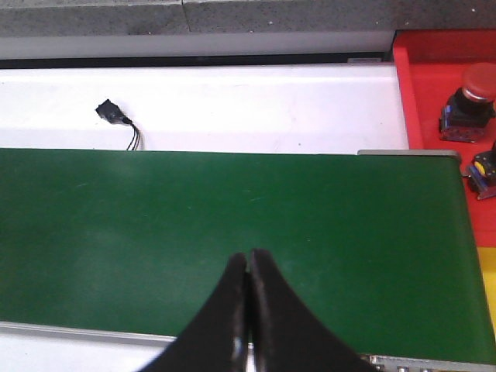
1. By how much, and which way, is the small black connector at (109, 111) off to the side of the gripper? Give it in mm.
Approximately 154 mm left.
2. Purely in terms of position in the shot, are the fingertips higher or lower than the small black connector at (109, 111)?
The fingertips are lower in the shot.
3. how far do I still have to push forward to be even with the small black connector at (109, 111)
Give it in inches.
Still 13.0 in.
